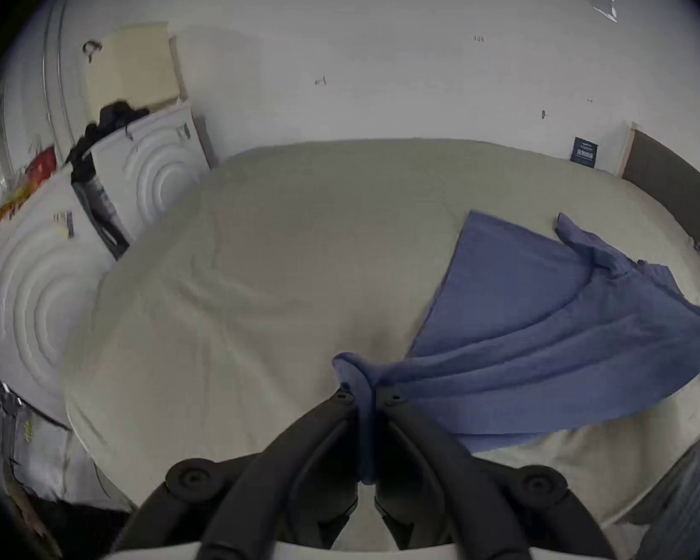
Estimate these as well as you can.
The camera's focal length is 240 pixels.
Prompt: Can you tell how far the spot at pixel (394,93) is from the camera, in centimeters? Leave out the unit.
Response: 77.8

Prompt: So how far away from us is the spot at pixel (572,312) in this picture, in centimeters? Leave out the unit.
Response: 21.0

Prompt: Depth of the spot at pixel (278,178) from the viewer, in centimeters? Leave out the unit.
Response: 61.4

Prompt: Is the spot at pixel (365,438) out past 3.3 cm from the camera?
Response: yes

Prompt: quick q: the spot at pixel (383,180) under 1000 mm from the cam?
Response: yes

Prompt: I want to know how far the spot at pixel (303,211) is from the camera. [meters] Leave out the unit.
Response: 0.459

